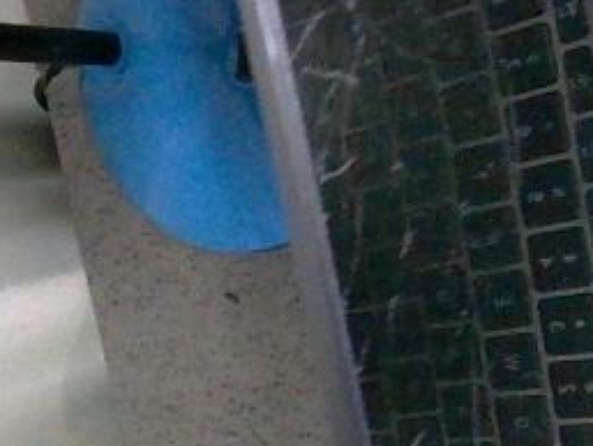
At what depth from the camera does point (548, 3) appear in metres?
0.280

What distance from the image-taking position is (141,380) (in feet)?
1.257

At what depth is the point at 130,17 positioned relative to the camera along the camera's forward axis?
32.6cm

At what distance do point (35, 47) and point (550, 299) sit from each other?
17.7 centimetres

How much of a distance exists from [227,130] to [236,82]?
0.055 feet

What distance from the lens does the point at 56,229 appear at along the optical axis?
15.41 inches

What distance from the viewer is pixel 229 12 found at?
30.7cm

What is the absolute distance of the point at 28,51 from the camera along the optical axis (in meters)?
0.297

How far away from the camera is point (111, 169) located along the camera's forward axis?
0.357m

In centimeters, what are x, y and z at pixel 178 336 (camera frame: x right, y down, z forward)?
(-4.7, 4.5, 36.9)

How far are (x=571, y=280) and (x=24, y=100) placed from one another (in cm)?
24.6

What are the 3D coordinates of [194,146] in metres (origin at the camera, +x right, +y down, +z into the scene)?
(-0.035, -0.026, 0.323)

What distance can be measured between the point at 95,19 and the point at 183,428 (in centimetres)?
16.3

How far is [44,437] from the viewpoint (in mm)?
397

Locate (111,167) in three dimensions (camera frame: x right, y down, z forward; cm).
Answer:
(-7.1, -2.2, 35.7)

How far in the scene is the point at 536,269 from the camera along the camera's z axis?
0.286 metres
